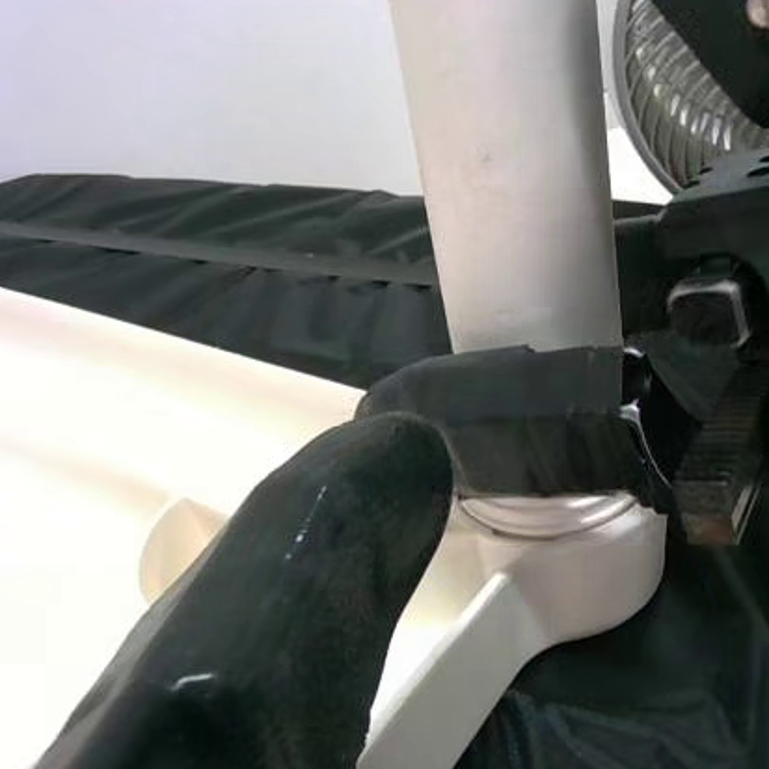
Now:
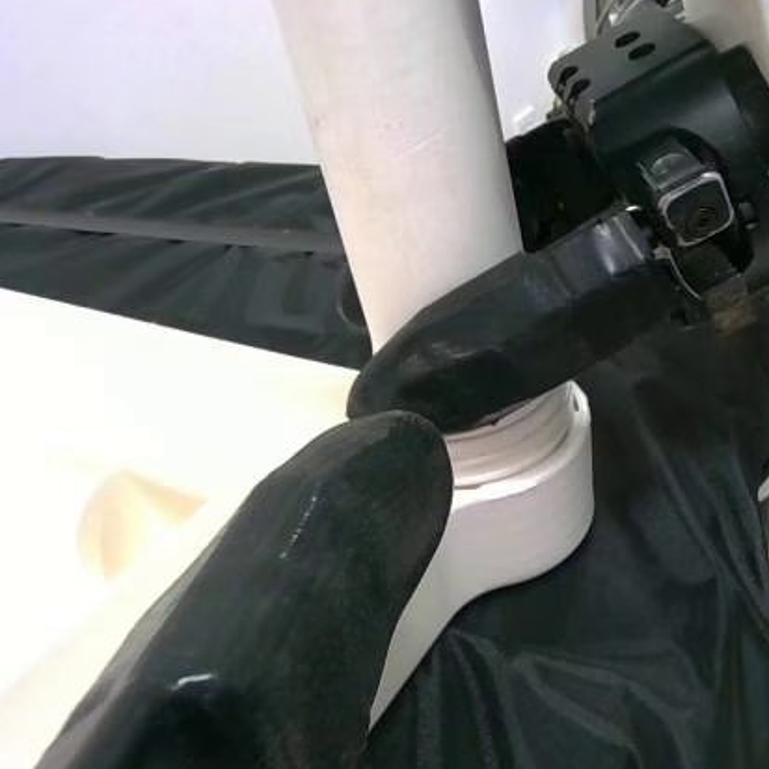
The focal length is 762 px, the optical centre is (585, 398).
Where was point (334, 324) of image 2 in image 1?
[360, 351]
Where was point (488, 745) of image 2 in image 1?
out of view
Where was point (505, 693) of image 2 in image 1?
[534, 742]
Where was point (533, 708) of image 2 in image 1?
[563, 759]
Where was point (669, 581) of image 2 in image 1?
[701, 629]
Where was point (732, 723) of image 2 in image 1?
out of view
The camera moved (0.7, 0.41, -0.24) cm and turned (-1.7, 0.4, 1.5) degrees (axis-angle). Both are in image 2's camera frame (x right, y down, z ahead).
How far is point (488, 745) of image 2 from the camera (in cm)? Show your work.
Match in image 1: out of view, so can't triangulate
Depth ≈ 15.0 cm
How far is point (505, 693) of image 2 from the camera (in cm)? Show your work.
Match in image 1: (534, 742)
Lens distortion: small
Without the rotation = (534, 742) rotated by (1.7, -0.4, -1.5) degrees = (538, 717)
Parallax in x = 538 − 505 = 33 px
Pixels from centre = 538 − 585 = -47 px
Depth = (focal length × move right − pixels from centre × move ahead) ÷ parallax = (762 × 0.7 − (-47) × (-0.24)) ÷ 33 = (533.4 − 11.28) ÷ 33 = 522.12 ÷ 33 = 15.8 cm
